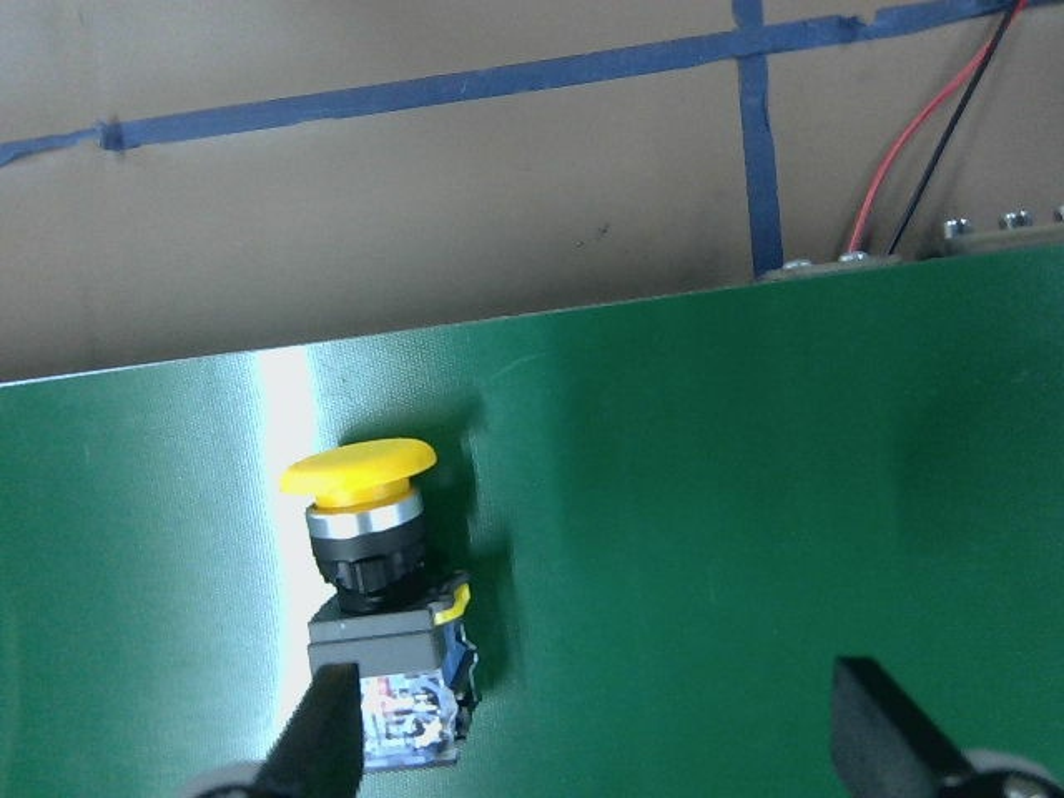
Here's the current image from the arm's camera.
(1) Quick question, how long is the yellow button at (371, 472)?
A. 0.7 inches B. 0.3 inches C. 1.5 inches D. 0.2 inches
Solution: C
